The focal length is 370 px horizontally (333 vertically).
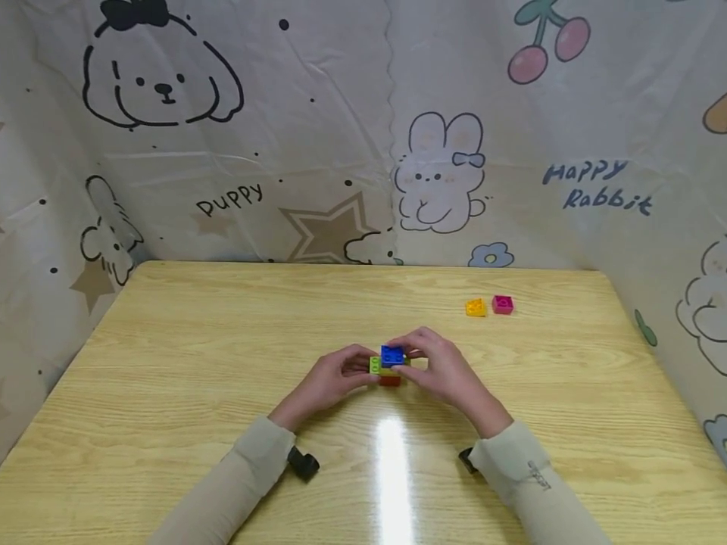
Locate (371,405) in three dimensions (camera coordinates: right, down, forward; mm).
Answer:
(13, 229, 576)

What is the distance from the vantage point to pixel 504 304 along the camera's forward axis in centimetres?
70.2

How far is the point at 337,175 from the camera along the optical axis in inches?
25.67

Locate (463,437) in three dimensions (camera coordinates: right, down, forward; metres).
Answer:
(0.144, 0.265, 0.539)

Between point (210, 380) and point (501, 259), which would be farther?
point (501, 259)

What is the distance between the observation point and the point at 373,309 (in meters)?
0.72

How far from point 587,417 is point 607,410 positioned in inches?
1.43

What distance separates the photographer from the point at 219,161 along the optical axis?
64.6cm

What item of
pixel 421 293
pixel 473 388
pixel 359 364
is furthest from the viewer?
pixel 421 293

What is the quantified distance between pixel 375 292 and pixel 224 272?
331 mm

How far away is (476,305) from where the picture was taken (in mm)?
707

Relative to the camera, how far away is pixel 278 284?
0.77 m

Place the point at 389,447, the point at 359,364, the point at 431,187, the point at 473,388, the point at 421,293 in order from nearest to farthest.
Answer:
the point at 473,388 < the point at 389,447 < the point at 359,364 < the point at 431,187 < the point at 421,293

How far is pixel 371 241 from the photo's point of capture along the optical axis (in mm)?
767

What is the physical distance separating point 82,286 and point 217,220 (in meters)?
0.26

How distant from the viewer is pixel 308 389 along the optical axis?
508mm

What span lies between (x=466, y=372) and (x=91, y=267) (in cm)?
65.4

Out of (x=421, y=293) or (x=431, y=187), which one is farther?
(x=421, y=293)

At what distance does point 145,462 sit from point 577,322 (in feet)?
2.45

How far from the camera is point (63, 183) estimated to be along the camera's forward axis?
59.2 cm

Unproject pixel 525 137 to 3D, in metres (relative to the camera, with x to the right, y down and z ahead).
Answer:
(0.254, -0.236, 0.590)

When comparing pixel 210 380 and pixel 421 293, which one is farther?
pixel 421 293

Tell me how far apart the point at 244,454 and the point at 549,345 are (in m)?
0.53
